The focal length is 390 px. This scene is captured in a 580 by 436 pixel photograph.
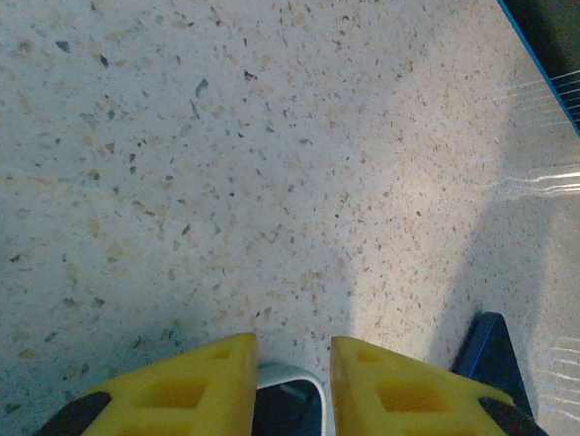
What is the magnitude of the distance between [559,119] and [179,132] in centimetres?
43.5

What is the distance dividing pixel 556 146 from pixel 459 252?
254mm

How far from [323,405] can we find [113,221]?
0.088m

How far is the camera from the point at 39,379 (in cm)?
7.8

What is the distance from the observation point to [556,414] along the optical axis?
335 millimetres

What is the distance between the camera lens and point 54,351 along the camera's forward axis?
3.15 inches

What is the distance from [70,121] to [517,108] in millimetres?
322

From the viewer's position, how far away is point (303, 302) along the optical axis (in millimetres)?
132

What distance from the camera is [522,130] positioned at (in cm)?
30.8

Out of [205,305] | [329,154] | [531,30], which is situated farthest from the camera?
[531,30]

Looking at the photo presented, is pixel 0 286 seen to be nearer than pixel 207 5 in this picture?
Yes

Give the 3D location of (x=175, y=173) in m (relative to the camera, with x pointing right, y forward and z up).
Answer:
(-0.030, 0.102, 0.012)

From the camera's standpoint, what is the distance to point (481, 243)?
0.240 meters

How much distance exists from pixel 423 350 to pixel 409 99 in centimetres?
12.2

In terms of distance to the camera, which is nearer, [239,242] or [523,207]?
[239,242]

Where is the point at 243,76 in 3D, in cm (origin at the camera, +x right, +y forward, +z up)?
(-1.4, 11.8, 4.4)

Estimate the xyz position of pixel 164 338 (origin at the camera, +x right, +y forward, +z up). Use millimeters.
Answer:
(-32, 97, -31)

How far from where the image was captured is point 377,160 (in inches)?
6.55

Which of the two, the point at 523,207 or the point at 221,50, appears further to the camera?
the point at 523,207

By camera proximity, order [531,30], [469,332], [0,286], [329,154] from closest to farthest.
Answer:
[0,286], [329,154], [469,332], [531,30]

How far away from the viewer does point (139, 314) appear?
9.3 centimetres

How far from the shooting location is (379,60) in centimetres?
17.1

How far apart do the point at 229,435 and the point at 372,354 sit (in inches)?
1.27
